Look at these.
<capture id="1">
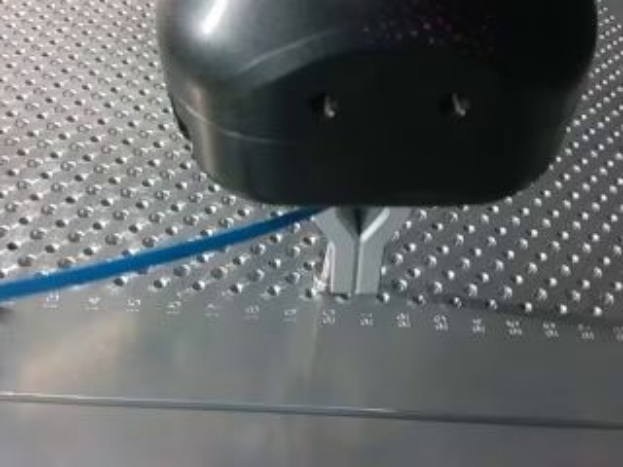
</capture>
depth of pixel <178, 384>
0.270 m
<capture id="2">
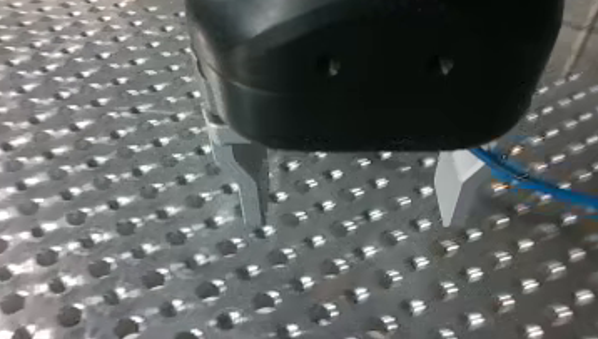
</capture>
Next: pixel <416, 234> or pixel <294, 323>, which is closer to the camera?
pixel <294, 323>
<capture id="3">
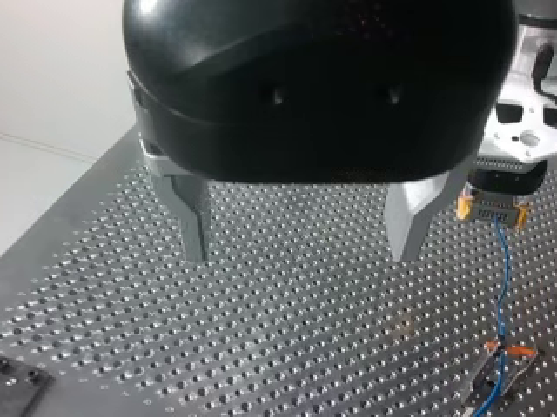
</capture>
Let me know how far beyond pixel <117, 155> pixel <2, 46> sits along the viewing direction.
0.916 m
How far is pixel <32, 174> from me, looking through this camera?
1.735 m
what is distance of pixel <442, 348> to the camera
0.538 m
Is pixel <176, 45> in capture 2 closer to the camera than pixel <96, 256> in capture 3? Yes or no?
yes
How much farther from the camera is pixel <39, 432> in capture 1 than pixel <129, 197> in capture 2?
0.037 m
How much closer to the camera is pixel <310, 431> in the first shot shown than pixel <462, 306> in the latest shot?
0.327 m
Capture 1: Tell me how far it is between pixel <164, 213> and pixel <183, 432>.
0.141 m
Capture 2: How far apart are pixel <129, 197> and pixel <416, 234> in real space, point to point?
0.117 m
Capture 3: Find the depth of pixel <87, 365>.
0.459 m
